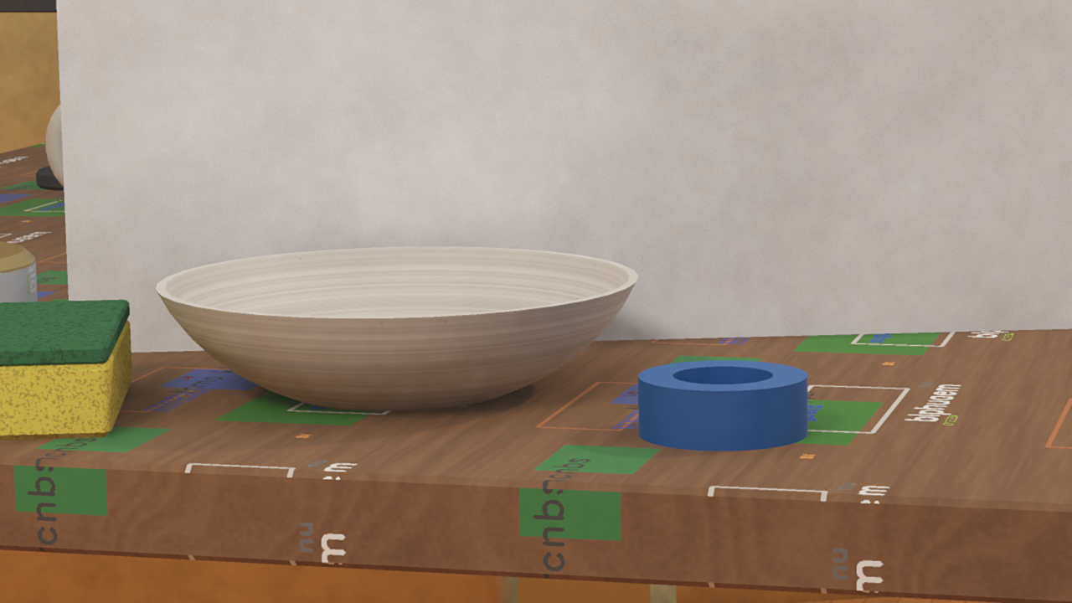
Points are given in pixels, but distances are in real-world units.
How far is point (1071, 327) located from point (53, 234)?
21.60 inches

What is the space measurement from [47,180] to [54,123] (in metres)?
0.202

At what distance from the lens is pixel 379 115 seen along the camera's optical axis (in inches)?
43.35

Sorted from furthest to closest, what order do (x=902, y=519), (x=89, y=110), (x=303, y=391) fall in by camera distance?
(x=89, y=110)
(x=303, y=391)
(x=902, y=519)

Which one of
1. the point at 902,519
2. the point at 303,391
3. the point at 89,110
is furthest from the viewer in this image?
the point at 89,110

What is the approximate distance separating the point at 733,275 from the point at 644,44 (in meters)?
0.094

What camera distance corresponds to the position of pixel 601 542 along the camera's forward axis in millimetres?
873

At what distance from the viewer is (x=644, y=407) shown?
3.052 feet

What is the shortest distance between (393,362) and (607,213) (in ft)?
0.608

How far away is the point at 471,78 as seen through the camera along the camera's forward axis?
1.101m

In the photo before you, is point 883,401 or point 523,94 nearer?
point 883,401

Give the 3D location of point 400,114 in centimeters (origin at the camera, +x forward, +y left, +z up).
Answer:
(110.2, 5.1, 7.0)

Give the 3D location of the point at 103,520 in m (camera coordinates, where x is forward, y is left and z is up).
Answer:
(0.915, 0.134, -0.068)

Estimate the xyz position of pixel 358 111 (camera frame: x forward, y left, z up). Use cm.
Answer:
(110.1, 6.6, 7.1)

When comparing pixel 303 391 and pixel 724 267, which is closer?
pixel 303 391

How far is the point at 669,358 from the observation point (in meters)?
1.079

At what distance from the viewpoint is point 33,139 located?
364.0 cm

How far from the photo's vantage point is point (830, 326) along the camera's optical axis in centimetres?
112.3

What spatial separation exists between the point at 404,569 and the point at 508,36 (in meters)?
0.276

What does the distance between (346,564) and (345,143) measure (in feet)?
0.817

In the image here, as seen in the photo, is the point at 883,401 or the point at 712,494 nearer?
the point at 712,494

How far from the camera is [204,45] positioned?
109.4 centimetres

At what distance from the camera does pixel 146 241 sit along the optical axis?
1104 millimetres
